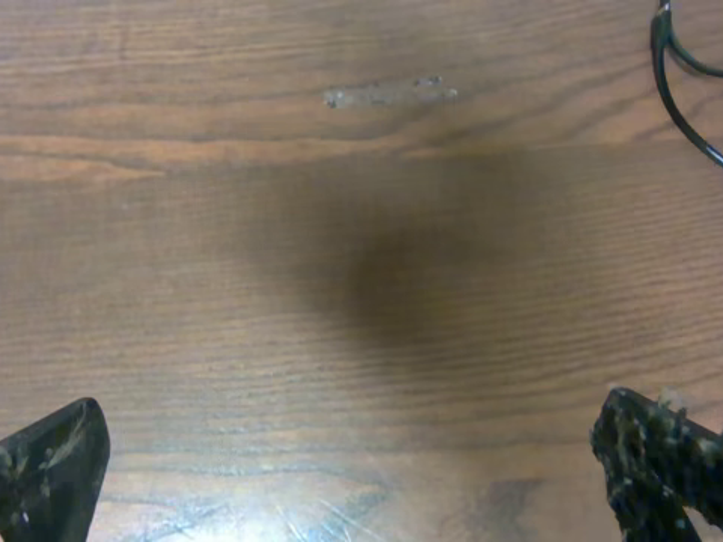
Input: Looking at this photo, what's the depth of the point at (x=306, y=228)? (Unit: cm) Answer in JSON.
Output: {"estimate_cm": 27.6}
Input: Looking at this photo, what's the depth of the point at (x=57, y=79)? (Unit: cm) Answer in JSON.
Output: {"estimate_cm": 29.5}
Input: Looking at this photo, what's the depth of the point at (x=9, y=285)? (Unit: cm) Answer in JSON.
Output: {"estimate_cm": 25.8}
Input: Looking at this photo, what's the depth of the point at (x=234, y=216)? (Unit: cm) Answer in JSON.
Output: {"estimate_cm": 27.6}
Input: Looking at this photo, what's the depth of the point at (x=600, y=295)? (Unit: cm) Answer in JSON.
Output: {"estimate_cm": 27.3}
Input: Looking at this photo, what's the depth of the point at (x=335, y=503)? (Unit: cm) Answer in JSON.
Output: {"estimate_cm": 23.8}
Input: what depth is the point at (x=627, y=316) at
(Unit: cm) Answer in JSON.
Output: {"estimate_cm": 27.1}
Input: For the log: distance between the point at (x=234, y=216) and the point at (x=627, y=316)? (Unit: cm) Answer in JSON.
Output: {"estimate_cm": 22.4}
